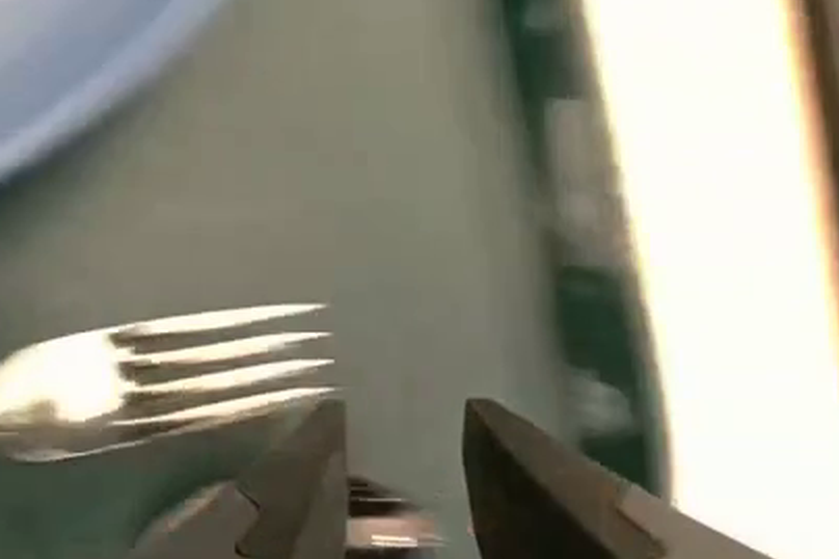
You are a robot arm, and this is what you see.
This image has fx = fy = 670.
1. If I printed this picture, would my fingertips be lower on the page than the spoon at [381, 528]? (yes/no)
No.
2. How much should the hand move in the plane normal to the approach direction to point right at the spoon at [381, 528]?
Move 0.2 cm left and 2.7 cm down.
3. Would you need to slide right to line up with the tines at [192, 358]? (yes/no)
No.
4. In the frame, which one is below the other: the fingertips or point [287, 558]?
In the frame, point [287, 558] is below the fingertips.
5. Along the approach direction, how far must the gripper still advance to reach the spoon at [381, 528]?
About 0.7 cm, forward only.
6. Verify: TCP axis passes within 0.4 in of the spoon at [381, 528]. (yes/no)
No.
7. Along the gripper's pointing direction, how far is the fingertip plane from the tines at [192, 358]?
Approx. 2.3 cm.
